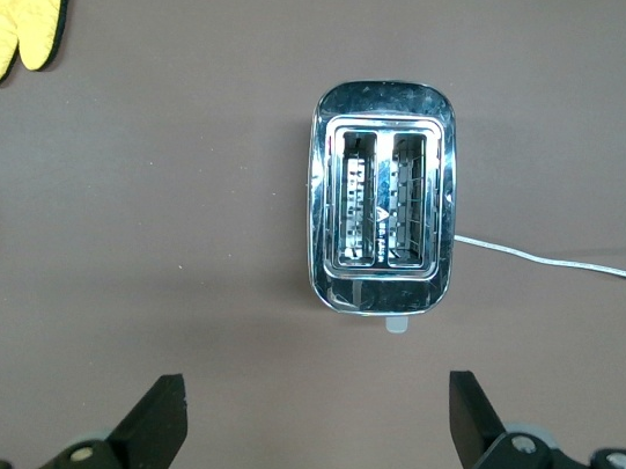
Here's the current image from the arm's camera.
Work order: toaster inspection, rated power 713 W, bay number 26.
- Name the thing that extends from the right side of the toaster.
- A white cord.
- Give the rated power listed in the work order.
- 713 W
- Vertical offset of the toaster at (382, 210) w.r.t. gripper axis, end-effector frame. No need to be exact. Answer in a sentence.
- The up/down move of the end effector in its own frame that lines it up with the toaster at (382, 210) is 0.03 m up.
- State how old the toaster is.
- The photo can't show its age.
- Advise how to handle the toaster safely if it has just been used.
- Let it cool before touching the metal.
